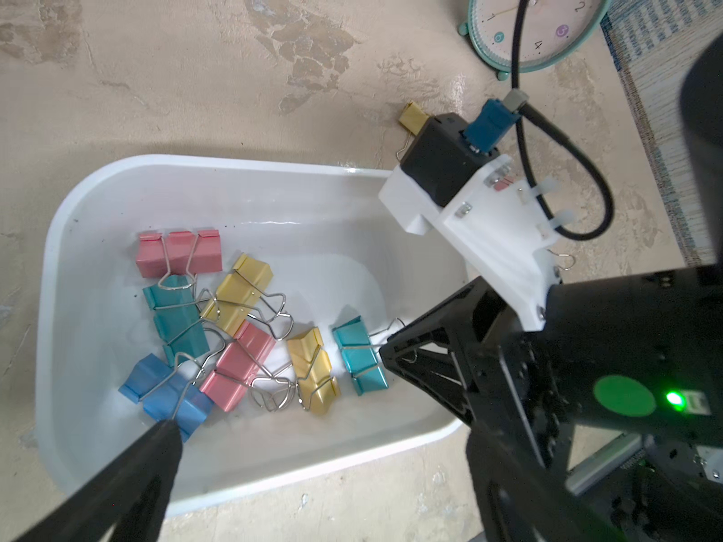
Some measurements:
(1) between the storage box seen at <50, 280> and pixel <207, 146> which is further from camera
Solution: pixel <207, 146>
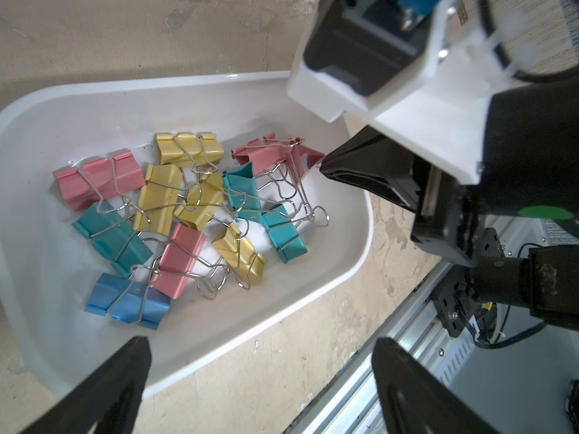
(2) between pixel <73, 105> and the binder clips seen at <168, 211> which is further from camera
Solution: binder clips seen at <168, 211>
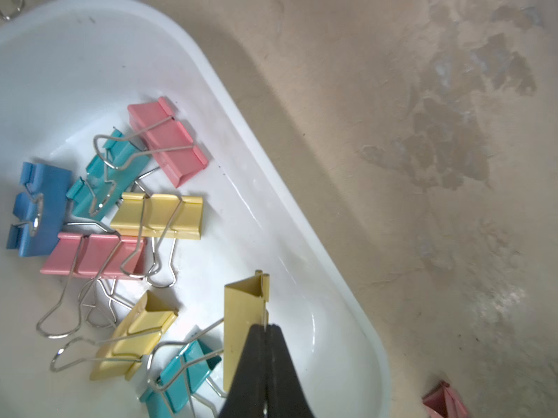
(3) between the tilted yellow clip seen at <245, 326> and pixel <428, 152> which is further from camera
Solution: pixel <428, 152>
